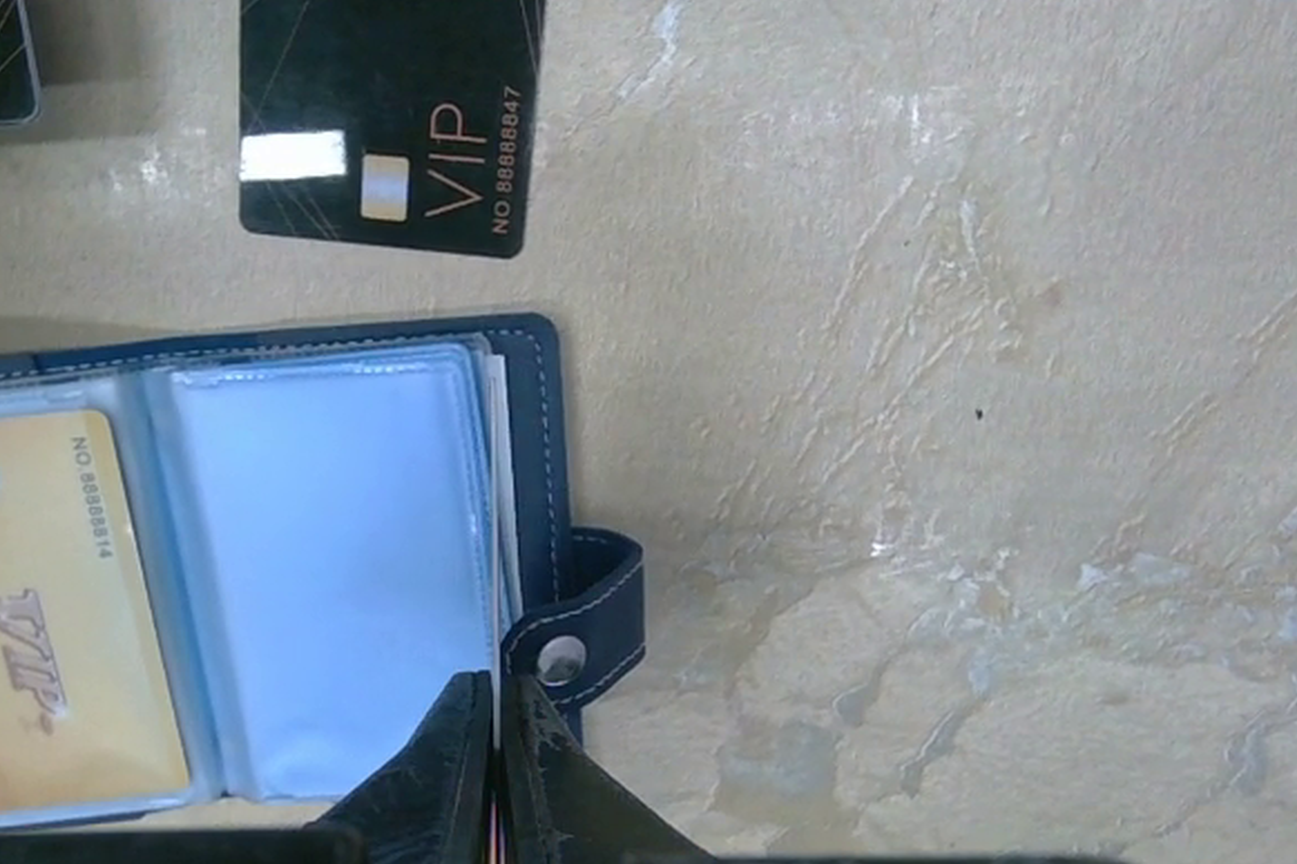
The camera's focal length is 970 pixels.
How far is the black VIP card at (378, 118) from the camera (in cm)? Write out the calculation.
Actual size ≈ 5.3 cm
Opposite edges: (242, 117), (532, 120)
Size in pixels = sqrt((532 - 242)^2 + (120 - 117)^2) = 290 px
Distance = focal length * actual size / size in pixels = 970 * 5.3 / 290 = 17.7 cm
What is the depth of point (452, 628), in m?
0.196
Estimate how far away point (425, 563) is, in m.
0.192
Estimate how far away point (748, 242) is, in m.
0.172
